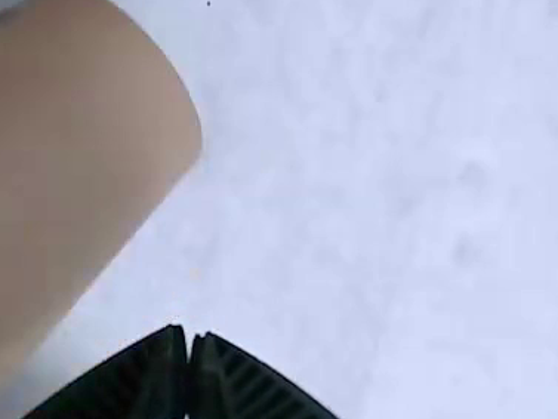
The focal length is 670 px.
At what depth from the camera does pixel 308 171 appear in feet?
0.706

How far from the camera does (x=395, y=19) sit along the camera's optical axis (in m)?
0.207

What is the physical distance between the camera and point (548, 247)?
0.758ft

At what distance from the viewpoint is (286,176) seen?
0.705ft

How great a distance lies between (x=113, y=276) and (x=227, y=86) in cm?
7.1

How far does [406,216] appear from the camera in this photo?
0.223 metres

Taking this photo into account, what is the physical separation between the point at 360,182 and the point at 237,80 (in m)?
0.050

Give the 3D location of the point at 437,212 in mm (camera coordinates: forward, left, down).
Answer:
(224, -50, 1)

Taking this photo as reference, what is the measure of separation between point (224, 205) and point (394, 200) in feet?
0.178

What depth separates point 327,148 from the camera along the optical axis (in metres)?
0.214

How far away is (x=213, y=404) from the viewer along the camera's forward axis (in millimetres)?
118

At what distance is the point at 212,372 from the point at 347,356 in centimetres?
12.0

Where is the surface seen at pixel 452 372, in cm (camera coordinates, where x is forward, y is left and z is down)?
(23.9, -6.0, 5.7)

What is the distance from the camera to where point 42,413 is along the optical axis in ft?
0.332

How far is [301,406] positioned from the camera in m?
0.109

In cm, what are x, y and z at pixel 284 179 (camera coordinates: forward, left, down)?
(21.5, -0.2, -0.9)

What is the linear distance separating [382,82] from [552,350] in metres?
0.111

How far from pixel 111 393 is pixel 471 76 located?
15.2 centimetres
